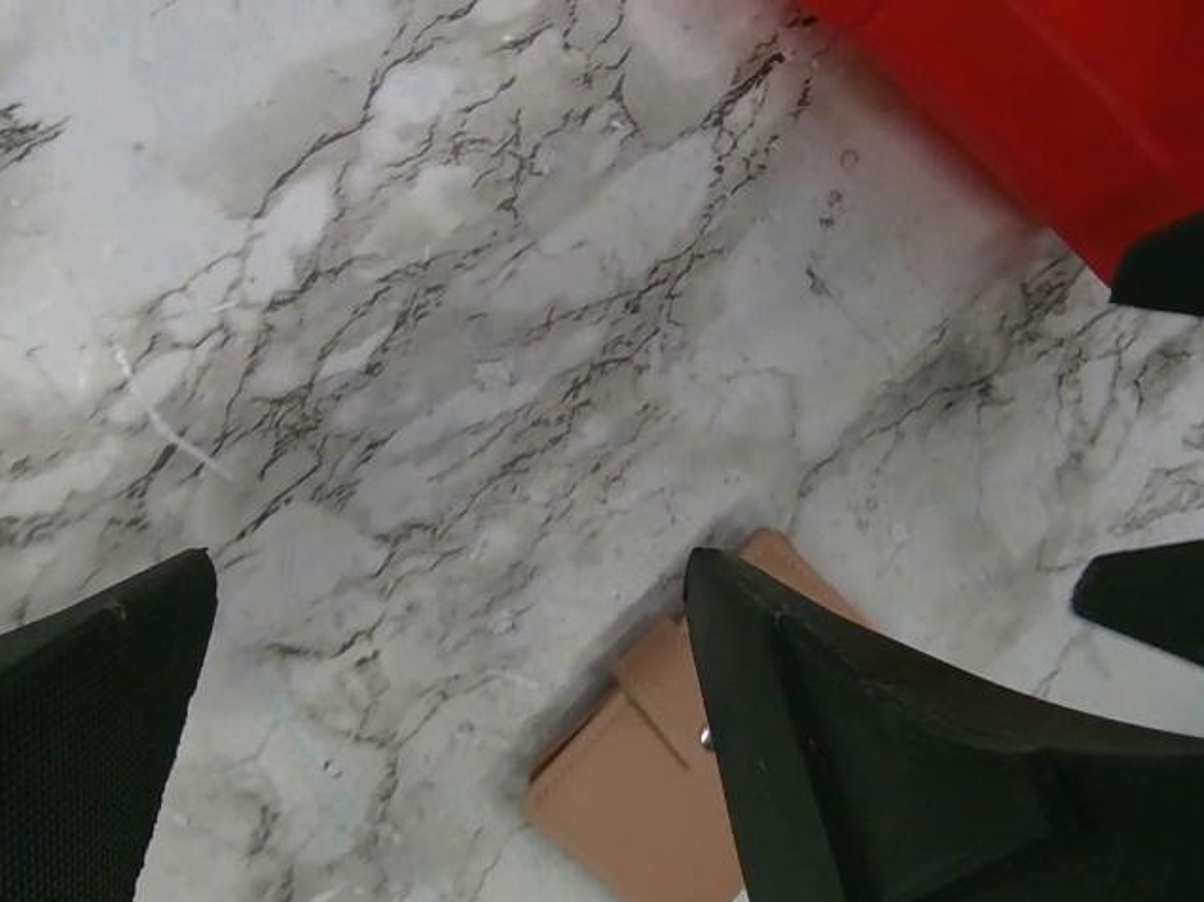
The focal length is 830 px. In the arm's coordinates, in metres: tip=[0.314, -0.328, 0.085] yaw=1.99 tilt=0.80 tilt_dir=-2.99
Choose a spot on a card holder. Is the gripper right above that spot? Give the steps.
Card holder: pixel (645, 775)
Going straight down, the gripper lands at: (391, 507)
Error right in the image ≈ 0.065 m
Error up in the image ≈ -0.075 m
Image right, in the arm's axes = (cos(yaw), sin(yaw)) = (cos(1.99), sin(1.99)) = (-0.407, 0.913)
Image up, in the arm's axes = (-sin(yaw), cos(yaw)) = (-0.913, -0.407)
Move = error right × image right + error up × image up = 0.065 × (-0.407, 0.913) + (-0.075) × (-0.913, -0.407) = (0.042, 0.090) m
New position = tip + move = (0.314, -0.328) + (0.042, 0.090) = (0.356, -0.238) m
Length of the move = √(0.042² + 0.090²) = 0.099 m
Lined up (within 0.02 m)? 0.099 ≥ 0.02, so no
